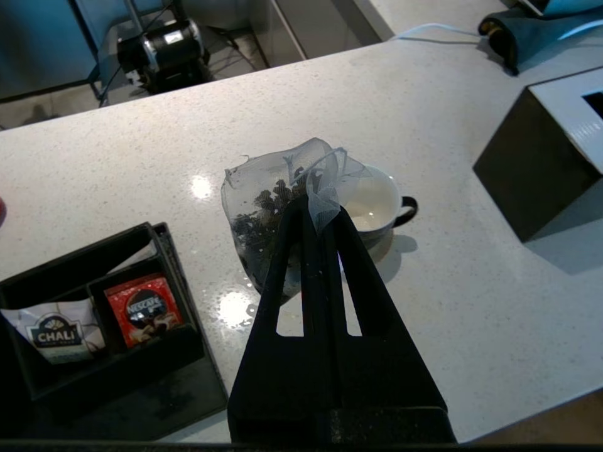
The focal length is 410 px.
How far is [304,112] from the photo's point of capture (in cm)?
63.8

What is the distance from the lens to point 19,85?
1.58 m

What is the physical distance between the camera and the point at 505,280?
1.707 ft

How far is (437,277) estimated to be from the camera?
521 mm

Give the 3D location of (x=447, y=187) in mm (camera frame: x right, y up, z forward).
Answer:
(202, 54, 584)

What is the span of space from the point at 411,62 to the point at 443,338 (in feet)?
1.51

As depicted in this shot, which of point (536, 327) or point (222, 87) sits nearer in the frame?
point (536, 327)

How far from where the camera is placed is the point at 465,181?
58.9 centimetres

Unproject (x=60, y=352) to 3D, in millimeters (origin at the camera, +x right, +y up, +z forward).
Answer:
(-247, -129, 403)

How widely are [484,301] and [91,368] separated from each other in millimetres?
446

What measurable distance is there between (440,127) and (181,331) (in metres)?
0.48

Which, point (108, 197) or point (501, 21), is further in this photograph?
point (501, 21)

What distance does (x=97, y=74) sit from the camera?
1.48 metres

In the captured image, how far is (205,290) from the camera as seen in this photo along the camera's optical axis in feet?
1.63

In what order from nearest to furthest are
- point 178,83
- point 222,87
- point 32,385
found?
point 32,385 → point 222,87 → point 178,83

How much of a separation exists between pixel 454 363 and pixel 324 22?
930 millimetres

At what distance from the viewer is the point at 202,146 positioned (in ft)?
1.96

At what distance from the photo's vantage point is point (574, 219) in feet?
1.69

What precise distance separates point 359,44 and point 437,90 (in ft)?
1.04

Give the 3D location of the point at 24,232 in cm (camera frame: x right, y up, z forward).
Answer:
(-36.6, -0.8, 51.9)

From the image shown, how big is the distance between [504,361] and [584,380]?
3.39 inches

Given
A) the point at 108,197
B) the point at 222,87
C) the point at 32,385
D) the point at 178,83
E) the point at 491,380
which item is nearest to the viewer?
the point at 32,385

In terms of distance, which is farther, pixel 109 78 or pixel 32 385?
pixel 109 78
